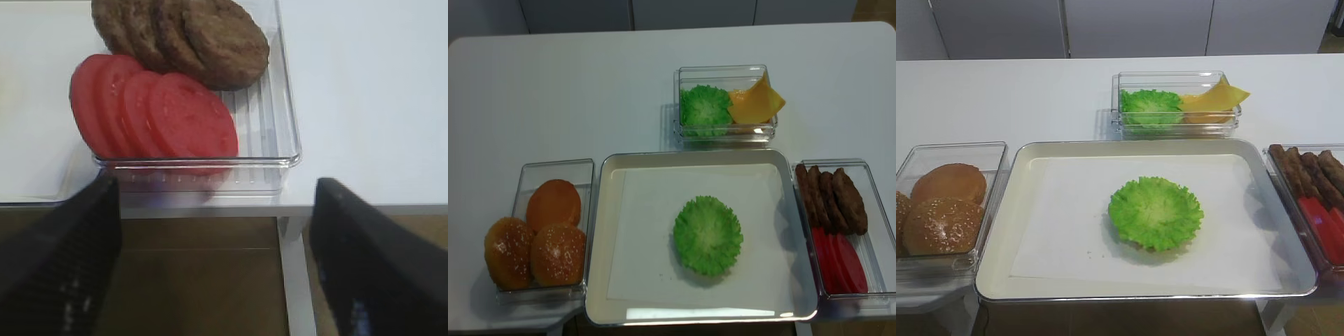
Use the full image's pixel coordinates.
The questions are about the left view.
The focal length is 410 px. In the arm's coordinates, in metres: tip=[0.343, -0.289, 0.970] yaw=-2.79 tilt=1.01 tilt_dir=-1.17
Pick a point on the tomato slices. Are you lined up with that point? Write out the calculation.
Tomato slices: at (157, 115)
Spot straight below the gripper: (233, 318)
Offset right in the picture ≈ -0.046 m
Offset up in the picture ≈ 0.113 m
Picture right, in the arm's axes = (cos(yaw), sin(yaw)) = (cos(-2.79), sin(-2.79)) = (-0.939, -0.344)
Picture up, in the arm's axes = (-sin(yaw), cos(yaw)) = (0.344, -0.939)
Move = offset right × picture right + offset up × picture up = -0.046 × (-0.939, -0.344) + 0.113 × (0.344, -0.939) = (0.082, -0.090) m
Target = tip + move = (0.343, -0.289) + (0.082, -0.090) = (0.425, -0.379) m
Distance to move = √(0.082² + (-0.090)²) = 0.122 m
Lined up (within 0.02 m)? 0.122 ≥ 0.02, so no
